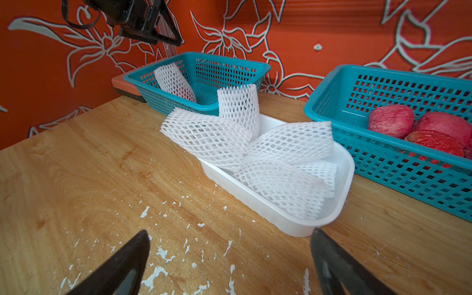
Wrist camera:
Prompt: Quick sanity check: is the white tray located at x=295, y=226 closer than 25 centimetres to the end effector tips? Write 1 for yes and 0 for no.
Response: 1

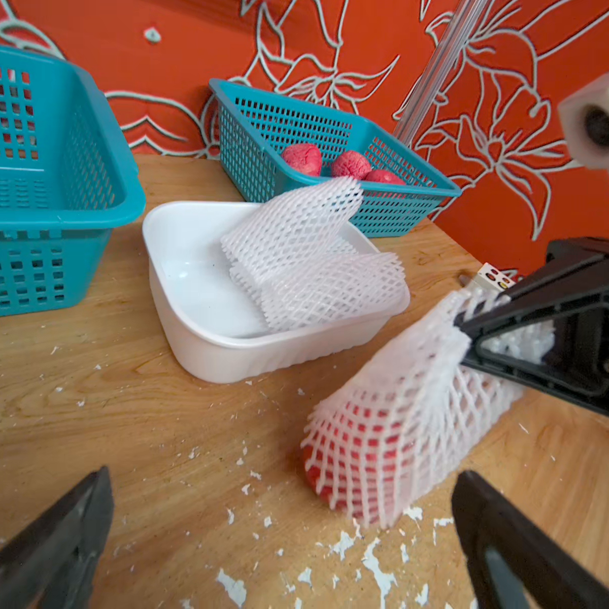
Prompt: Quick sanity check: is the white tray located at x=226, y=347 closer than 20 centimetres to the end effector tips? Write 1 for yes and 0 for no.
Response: 1

